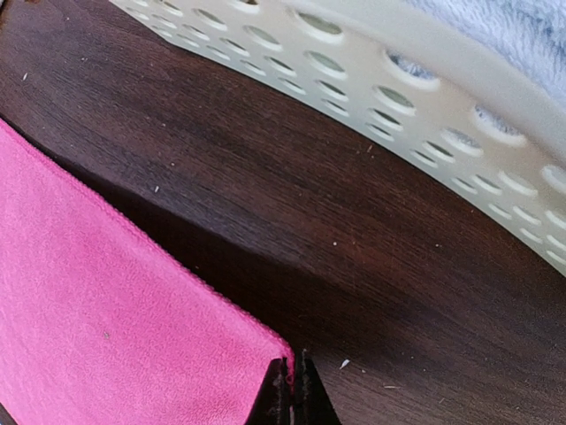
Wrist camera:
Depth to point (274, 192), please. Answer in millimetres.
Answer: about 111mm
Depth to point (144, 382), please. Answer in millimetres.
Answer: about 124mm
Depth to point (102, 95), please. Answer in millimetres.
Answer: about 126mm
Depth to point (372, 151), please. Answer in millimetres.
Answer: about 104mm
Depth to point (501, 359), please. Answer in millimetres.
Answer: about 95mm
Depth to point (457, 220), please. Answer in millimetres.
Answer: about 99mm
